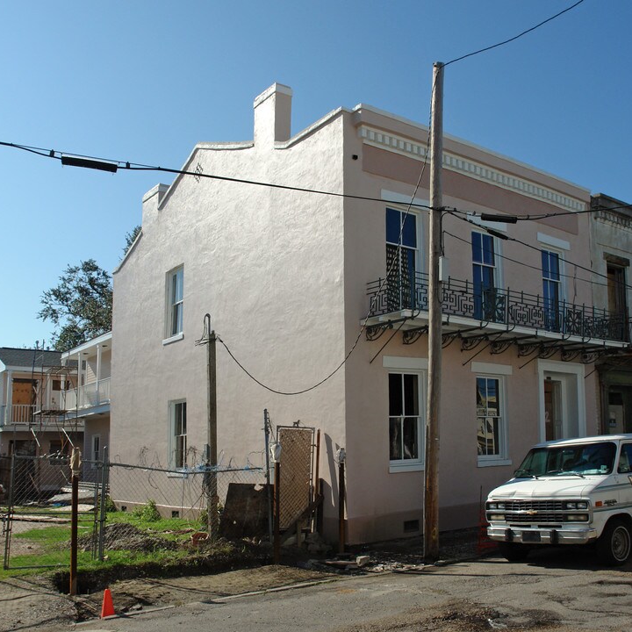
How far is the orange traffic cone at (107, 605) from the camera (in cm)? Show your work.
Edge pixels: (105, 588), (111, 617)
Actual size: about 33.9 cm
Size in pixels = sqrt((111 - 105)^2 + (617 - 588)^2) = 30 px
Focal length: about 760 px
Distance = focal length * actual size / size in pixels = 760 * 33.9 / 30 = 858.8 cm
